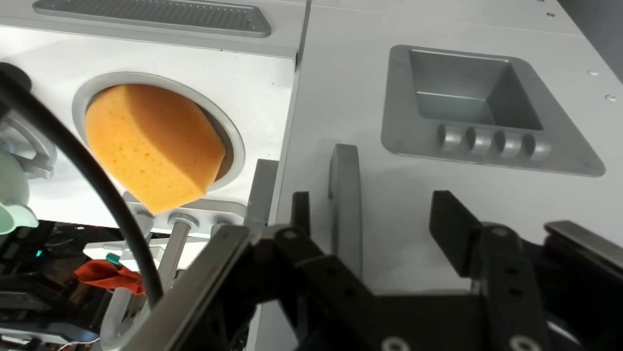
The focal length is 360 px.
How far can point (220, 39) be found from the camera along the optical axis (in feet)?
0.928

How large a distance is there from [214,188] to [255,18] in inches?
7.55

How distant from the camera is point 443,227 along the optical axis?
0.156 m

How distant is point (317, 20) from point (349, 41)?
1.51 inches

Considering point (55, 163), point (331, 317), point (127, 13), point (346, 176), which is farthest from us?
point (55, 163)

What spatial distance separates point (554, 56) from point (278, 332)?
1.026ft

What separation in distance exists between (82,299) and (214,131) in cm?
176.6

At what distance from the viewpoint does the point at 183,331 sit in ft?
0.263

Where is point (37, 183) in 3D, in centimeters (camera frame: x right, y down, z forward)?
(-32.0, 0.8, 41.8)

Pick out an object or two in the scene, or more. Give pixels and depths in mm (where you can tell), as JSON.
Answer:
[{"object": "vertical grey handle", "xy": [348, 209], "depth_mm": 162}, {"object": "orange sponge", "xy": [153, 143], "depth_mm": 296}, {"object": "black cable", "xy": [92, 170]}]

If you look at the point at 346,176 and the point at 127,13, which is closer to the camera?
the point at 346,176

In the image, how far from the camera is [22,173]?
1.147ft

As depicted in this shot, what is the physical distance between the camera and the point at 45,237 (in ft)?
6.602

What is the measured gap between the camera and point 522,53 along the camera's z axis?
298 millimetres

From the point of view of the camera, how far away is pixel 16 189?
13.12 inches

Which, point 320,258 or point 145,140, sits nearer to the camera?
point 320,258

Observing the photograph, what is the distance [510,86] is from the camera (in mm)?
276

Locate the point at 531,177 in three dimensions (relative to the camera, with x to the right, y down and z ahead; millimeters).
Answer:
(128, 1, 208)
